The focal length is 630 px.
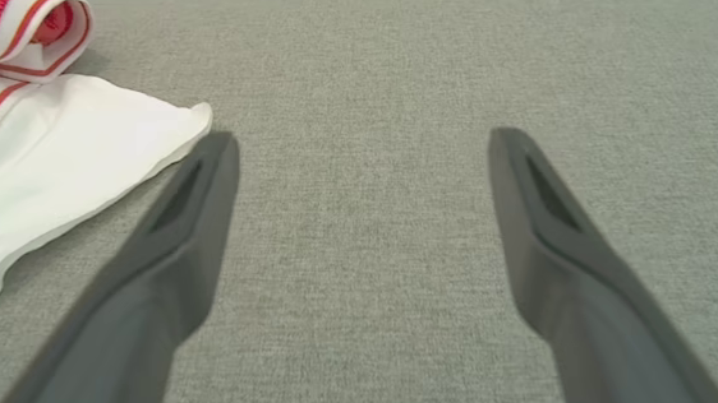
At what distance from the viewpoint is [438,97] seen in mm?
319

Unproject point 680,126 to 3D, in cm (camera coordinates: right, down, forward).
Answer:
(15.2, -3.6, 30.0)

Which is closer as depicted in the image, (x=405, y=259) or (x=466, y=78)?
(x=405, y=259)

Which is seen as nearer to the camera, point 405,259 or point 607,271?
point 607,271

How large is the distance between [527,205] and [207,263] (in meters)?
0.045

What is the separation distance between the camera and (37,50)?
310mm

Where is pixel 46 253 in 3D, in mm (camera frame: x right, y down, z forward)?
(-121, 20, 245)

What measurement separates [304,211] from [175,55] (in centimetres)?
15.8

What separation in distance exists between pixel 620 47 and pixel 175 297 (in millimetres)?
340

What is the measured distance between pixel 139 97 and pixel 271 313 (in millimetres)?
146

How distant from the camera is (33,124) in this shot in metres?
0.286

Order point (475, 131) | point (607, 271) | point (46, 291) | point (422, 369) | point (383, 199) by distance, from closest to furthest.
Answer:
point (607, 271) < point (422, 369) < point (46, 291) < point (383, 199) < point (475, 131)

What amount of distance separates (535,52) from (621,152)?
0.093 meters

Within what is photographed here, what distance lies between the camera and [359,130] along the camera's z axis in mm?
297

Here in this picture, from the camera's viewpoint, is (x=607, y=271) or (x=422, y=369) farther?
(x=422, y=369)

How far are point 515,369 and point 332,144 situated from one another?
12.7 cm

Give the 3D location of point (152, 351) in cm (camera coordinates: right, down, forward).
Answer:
(-2.4, 1.7, 7.5)

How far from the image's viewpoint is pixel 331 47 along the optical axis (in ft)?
1.180

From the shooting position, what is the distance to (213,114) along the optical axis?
1.012 ft

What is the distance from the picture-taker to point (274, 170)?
277 mm

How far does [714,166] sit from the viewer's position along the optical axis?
0.279 meters

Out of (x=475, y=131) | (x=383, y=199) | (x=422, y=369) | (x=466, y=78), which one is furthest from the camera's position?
(x=466, y=78)

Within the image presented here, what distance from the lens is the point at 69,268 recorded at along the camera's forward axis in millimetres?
240
